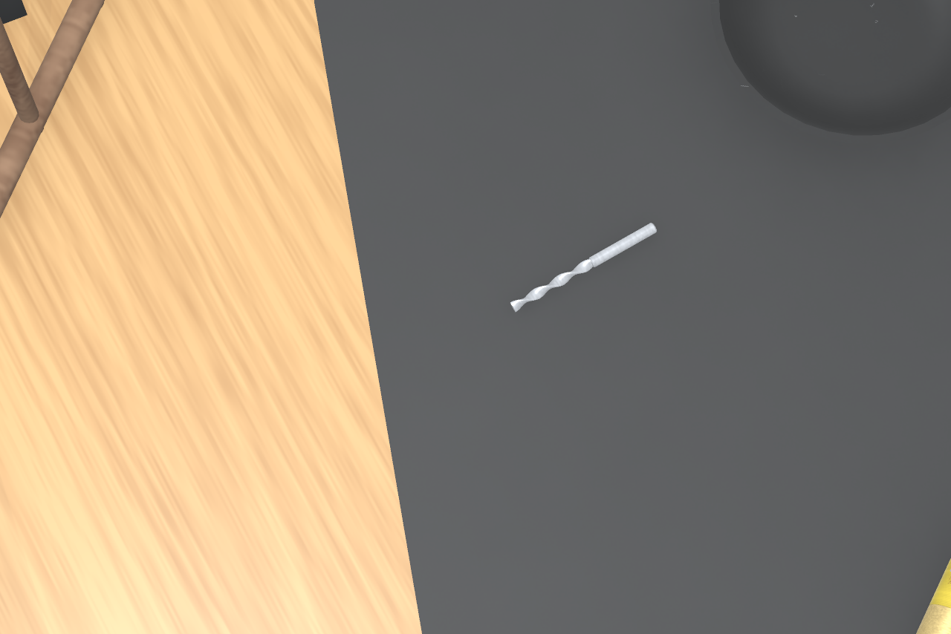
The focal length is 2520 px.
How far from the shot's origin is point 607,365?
84.8 centimetres

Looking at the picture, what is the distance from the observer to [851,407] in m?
0.84

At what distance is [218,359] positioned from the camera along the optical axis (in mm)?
848

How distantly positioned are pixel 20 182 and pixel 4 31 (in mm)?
82

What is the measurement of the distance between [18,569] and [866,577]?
0.912 ft

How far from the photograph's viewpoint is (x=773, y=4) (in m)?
0.89

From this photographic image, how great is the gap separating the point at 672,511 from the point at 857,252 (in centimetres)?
11.2

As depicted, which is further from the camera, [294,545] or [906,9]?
[906,9]

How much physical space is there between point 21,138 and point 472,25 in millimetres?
162

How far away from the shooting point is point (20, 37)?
88.6 centimetres

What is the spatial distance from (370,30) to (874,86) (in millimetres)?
178

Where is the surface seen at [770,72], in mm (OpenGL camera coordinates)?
(103, 85, -875)

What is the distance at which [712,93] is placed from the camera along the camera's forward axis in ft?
2.89

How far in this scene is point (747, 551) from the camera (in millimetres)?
828

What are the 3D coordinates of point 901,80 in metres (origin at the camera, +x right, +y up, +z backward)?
(0.148, 0.082, -0.877)

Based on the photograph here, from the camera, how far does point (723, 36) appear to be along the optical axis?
2.842 feet

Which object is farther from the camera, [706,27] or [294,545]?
[706,27]

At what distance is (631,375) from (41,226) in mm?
208

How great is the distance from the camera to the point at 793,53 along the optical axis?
880 millimetres

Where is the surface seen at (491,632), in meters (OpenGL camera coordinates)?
(0.005, -0.103, -0.819)
